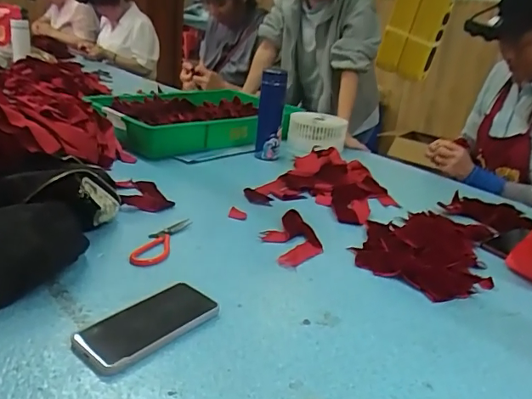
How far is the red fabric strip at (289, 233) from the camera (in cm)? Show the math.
Edge pixels: (287, 211), (319, 254)
Real size parallel to the image plane ≈ 9.2 cm
Apparent size = √((319 − 287)² + (254 − 211)²) = 54 px
Focal length ≈ 480 px
Depth = focal length × real size ÷ apparent size = 480 × 9.2 ÷ 54 = 81.8 cm
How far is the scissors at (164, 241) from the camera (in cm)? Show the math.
Edge pixels: (137, 266), (188, 219)
Real size parallel to the image plane ≈ 11.2 cm
Apparent size = √((188 − 137)² + (266 − 219)²) = 69 px
Depth = focal length × real size ÷ apparent size = 480 × 11.2 ÷ 69 = 77.9 cm
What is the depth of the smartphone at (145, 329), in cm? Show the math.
Edge pixels: (81, 359), (209, 297)
Real size parallel to the image plane ≈ 17.1 cm
Apparent size = √((209 − 81)² + (359 − 297)²) = 142 px
Depth = focal length × real size ÷ apparent size = 480 × 17.1 ÷ 142 = 57.8 cm
